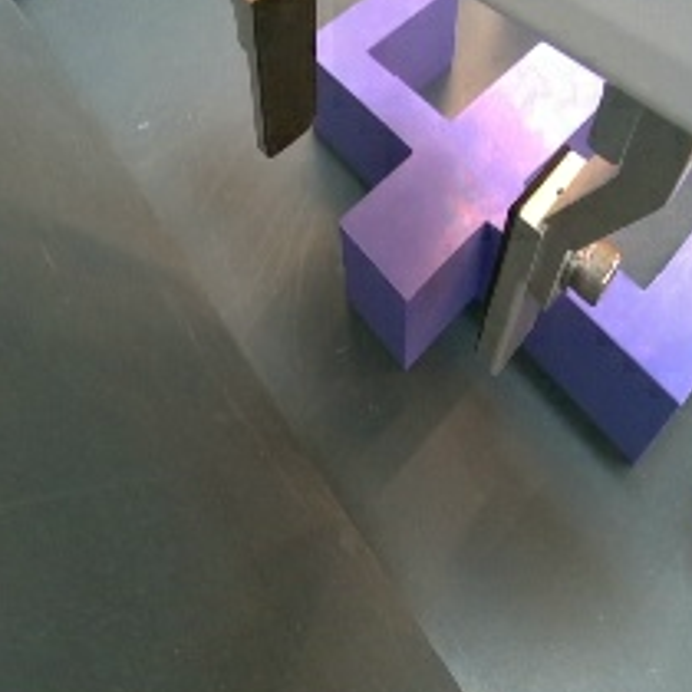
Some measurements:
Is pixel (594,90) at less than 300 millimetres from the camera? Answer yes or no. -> Yes
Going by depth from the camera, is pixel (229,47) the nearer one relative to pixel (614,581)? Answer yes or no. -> No
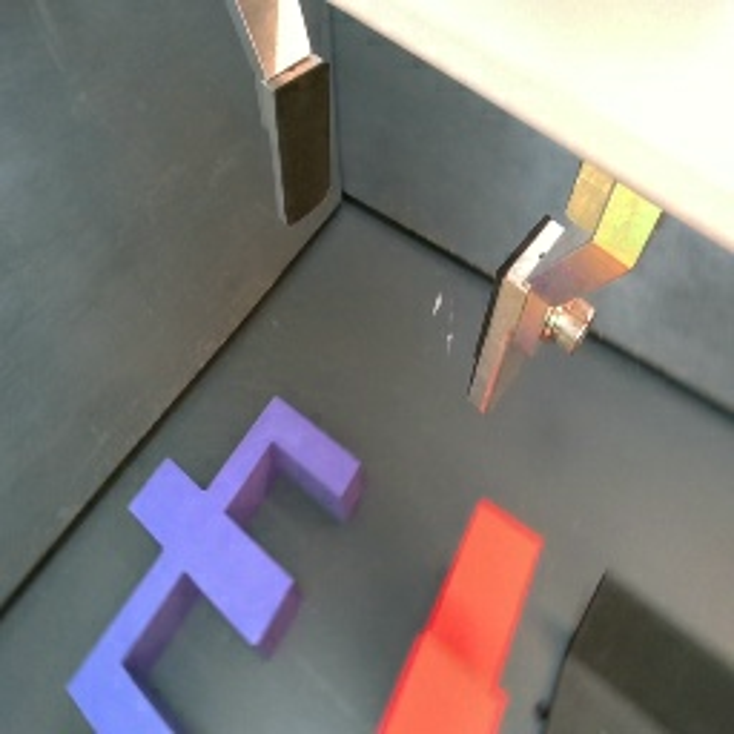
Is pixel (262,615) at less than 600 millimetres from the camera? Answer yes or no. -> Yes
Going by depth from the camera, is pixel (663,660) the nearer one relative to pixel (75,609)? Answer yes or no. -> Yes
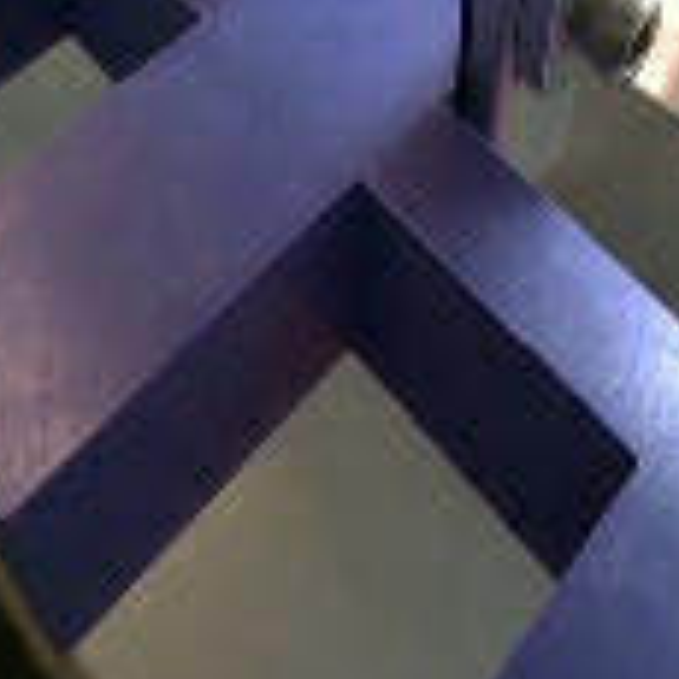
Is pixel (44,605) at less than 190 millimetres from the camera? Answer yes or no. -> Yes
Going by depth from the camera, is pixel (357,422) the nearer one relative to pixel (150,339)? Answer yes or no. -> No
